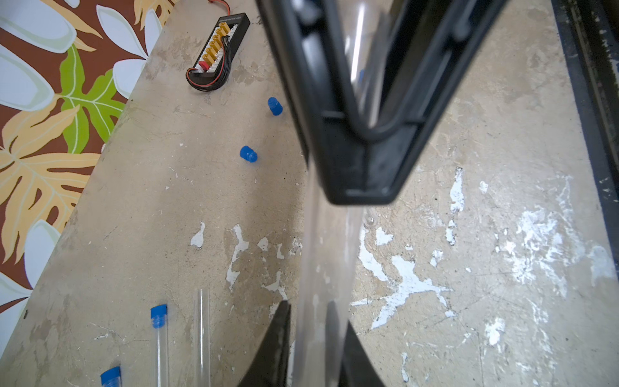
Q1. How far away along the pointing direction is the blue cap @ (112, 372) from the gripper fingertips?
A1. About 7 centimeters

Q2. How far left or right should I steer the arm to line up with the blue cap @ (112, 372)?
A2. Left 22 centimeters

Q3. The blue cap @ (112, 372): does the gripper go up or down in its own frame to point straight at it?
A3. Down

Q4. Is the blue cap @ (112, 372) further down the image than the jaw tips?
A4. Yes

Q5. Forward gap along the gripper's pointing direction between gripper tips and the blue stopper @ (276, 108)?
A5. About 25 centimeters

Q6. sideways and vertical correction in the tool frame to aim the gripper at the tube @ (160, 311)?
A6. Left 17 centimeters / down 14 centimeters

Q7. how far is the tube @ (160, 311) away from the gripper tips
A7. About 25 centimeters

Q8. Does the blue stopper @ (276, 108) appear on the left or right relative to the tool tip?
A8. Left

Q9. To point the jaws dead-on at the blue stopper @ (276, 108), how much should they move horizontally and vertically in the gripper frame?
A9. Left 4 centimeters / up 5 centimeters

